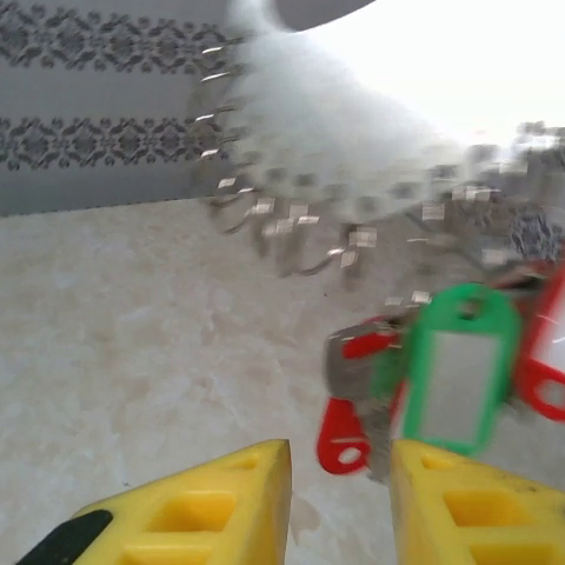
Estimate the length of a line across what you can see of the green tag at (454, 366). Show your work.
True size: about 2.4 cm
Endpoints: (410, 357), (509, 377)
Apparent size = sqrt((509 - 410)^2 + (377 - 357)^2) = 101 px
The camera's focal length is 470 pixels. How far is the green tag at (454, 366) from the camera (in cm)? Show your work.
Depth = focal length * true size / apparent size = 470 * 2.4 / 101 = 11.2 cm
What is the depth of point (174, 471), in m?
0.354
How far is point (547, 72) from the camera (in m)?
0.095
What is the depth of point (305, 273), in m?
0.586
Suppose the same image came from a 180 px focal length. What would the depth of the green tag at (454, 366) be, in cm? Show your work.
Depth = focal length * true size / apparent size = 180 * 2.4 / 101 = 4.3 cm
